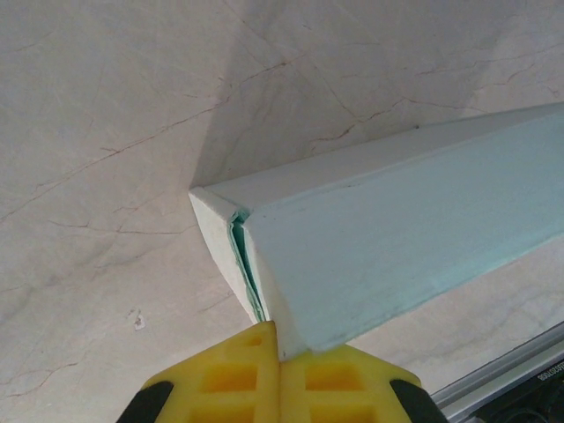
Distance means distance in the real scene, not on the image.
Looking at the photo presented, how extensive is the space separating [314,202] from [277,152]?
0.111 meters

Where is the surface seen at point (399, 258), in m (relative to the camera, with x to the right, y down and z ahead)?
(0.028, 0.011, 0.080)

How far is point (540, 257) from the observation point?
1.001ft

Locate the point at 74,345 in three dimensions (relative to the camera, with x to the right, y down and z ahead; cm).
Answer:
(-10.6, 6.9, 17.9)

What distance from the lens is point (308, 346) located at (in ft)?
0.243

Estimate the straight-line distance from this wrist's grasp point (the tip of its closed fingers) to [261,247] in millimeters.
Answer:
31

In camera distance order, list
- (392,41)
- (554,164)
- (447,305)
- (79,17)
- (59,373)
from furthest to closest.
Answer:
(447,305)
(392,41)
(59,373)
(79,17)
(554,164)

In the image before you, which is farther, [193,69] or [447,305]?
[447,305]

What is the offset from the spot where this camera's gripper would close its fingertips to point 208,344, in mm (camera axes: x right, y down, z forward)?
(-42, 44, 114)

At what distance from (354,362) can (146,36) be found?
161 millimetres

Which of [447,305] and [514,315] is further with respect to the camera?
[514,315]

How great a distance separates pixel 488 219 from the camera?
0.295 ft

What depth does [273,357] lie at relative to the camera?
0.234 ft

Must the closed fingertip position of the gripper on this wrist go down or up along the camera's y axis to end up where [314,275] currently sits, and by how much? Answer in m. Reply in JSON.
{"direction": "up", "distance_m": 0.022}

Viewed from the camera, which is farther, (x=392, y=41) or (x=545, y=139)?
(x=392, y=41)

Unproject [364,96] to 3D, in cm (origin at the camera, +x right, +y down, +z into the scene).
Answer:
(5.2, -6.9, 20.5)

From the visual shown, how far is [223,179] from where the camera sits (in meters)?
0.186

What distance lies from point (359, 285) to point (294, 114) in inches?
5.39

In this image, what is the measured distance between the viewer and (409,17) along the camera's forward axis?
0.203 m

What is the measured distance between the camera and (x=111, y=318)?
0.183 metres

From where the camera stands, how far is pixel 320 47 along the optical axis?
188 millimetres

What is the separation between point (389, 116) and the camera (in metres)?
0.214

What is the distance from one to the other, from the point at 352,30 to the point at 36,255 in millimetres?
201

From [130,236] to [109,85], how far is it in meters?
0.073

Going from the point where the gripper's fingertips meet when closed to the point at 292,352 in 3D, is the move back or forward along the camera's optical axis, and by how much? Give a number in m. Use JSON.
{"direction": "back", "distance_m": 0.020}

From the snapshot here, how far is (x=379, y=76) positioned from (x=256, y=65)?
7.6 cm

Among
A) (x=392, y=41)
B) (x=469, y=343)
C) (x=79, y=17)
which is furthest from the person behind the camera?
(x=469, y=343)
